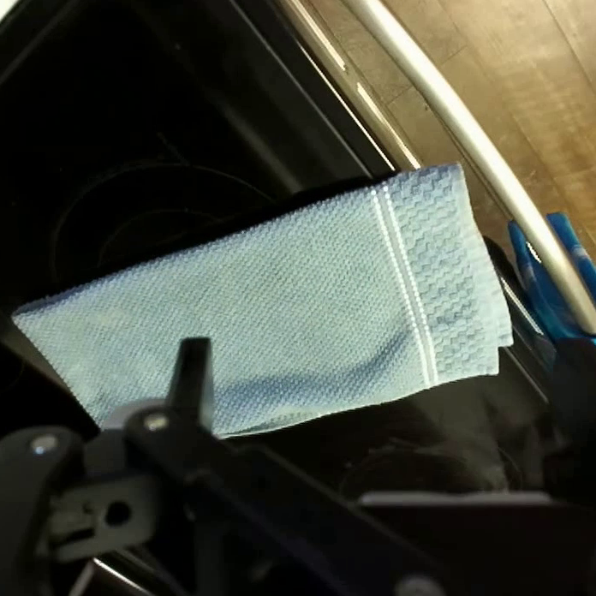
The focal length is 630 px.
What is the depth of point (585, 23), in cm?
132.6
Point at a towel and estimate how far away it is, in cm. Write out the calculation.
Position in the image: (343, 300)
Edge pixels: (76, 397), (489, 259)
Size in the image = sqrt((489 - 76)**2 + (397 - 259)**2) = 435 px
Real size ~ 38.4 cm
Distance from the camera = focal length * real size / size in the image = 630 * 38.4 / 435 = 55.6 cm
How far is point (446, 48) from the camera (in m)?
1.36
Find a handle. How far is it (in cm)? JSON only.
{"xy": [389, 32], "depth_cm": 45.7}
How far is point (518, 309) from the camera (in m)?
0.55
